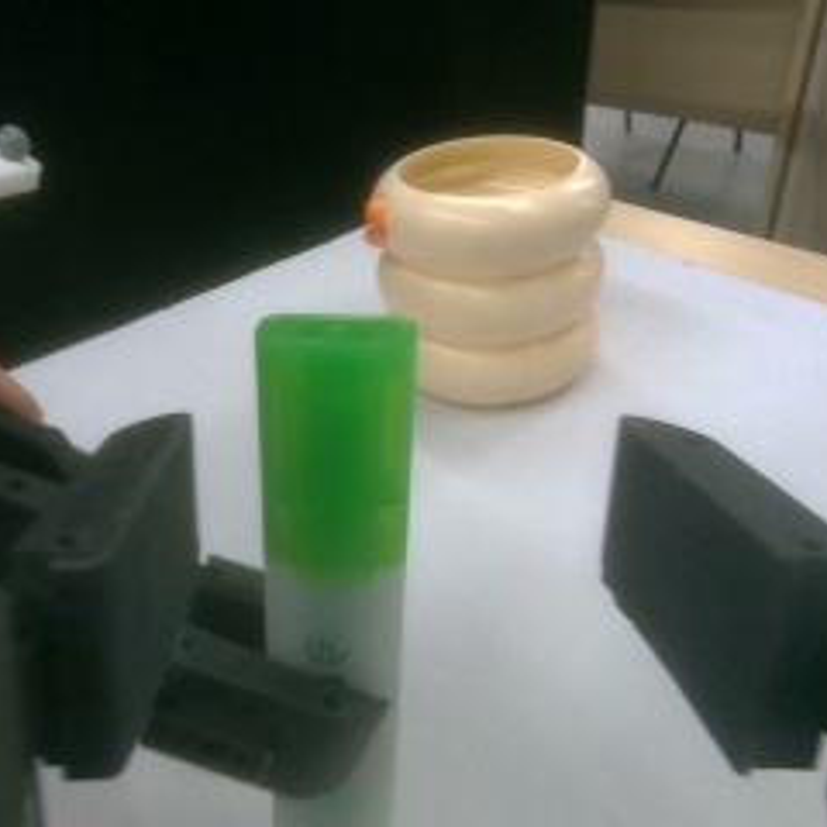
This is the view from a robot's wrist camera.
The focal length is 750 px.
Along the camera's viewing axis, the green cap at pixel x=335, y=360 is 0.111 m out.
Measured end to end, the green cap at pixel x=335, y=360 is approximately 0.043 m.
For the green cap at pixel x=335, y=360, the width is 0.023 m.
